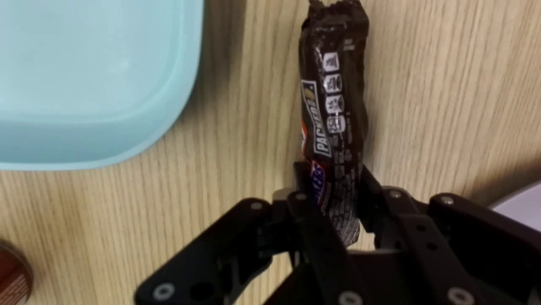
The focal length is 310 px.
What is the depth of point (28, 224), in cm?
18.8
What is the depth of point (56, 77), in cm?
15.9
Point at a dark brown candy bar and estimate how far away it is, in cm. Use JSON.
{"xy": [335, 26], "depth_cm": 11.9}
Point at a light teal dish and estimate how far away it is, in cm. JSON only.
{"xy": [100, 55], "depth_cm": 15.5}
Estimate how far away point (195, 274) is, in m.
0.09
